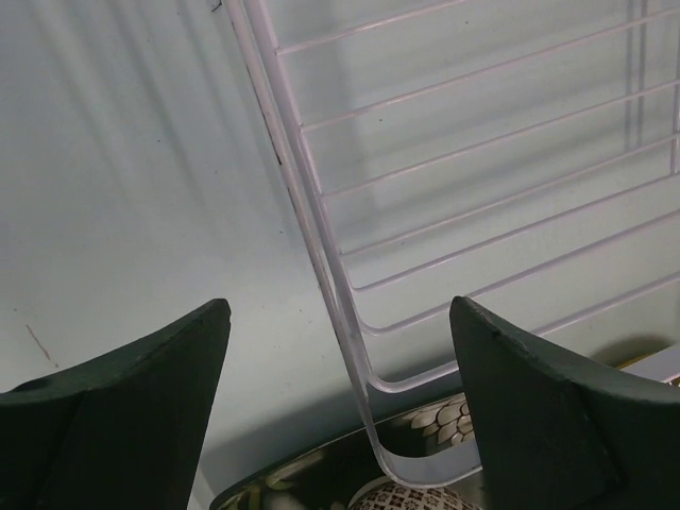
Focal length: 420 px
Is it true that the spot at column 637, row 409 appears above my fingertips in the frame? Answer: no
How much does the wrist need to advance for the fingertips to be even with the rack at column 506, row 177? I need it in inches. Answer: 3.6
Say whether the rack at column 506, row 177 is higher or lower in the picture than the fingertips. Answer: higher
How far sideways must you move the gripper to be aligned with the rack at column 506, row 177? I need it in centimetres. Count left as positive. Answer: -8.8
